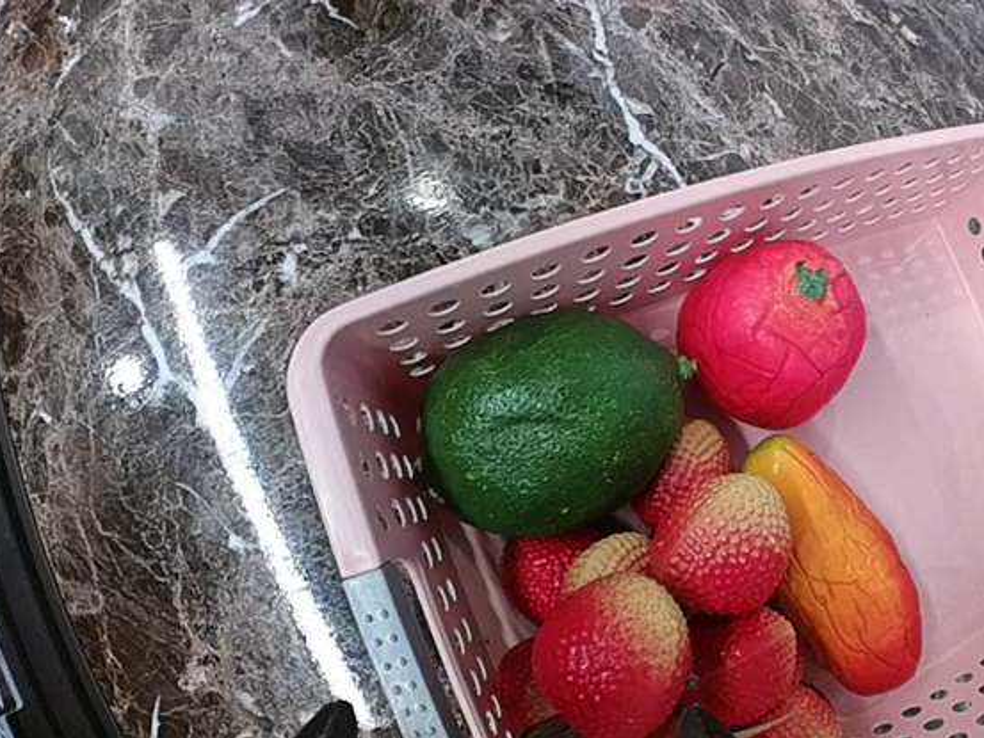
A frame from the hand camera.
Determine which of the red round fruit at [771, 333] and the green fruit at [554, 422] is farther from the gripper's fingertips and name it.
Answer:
the red round fruit
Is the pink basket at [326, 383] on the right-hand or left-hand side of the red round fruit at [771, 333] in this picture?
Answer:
left
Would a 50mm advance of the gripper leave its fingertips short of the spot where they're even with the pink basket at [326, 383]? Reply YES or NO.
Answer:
YES
